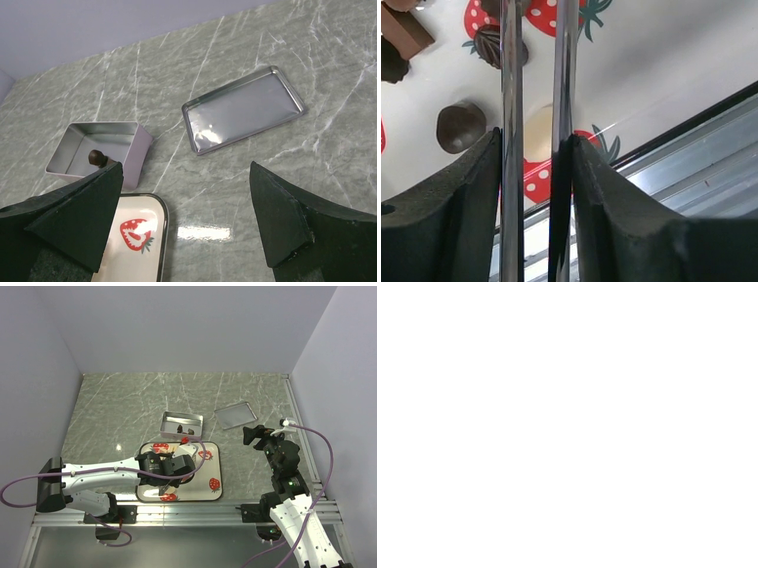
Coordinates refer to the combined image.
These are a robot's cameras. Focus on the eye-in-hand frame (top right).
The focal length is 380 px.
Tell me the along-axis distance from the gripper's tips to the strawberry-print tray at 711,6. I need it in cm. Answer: About 10.8 cm.
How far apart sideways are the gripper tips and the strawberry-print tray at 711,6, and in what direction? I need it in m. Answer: 0.100 m right.
